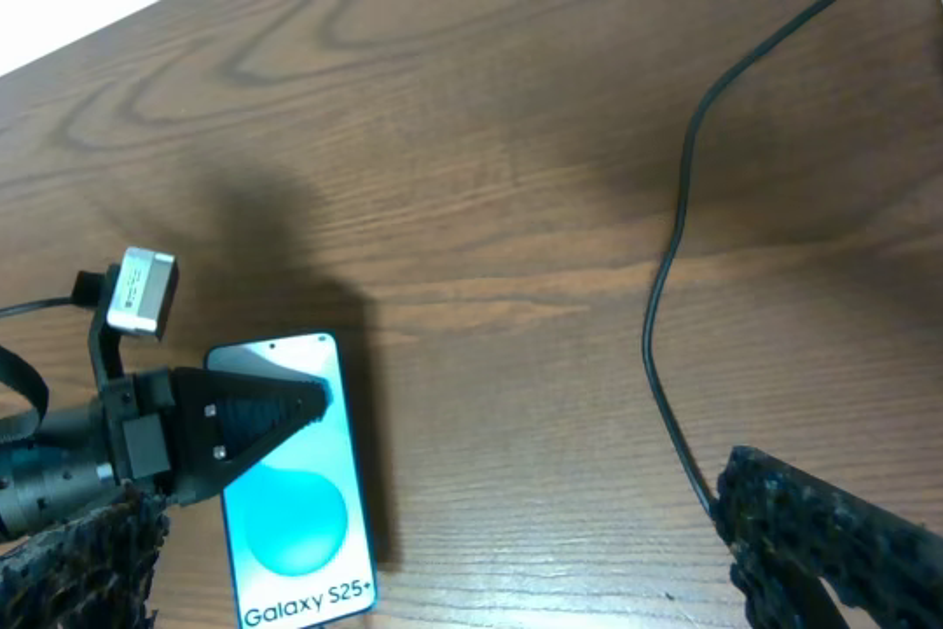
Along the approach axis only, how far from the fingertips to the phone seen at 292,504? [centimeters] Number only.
16.4
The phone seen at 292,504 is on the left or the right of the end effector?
left
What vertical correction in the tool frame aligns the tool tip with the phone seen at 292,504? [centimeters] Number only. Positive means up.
-15.2
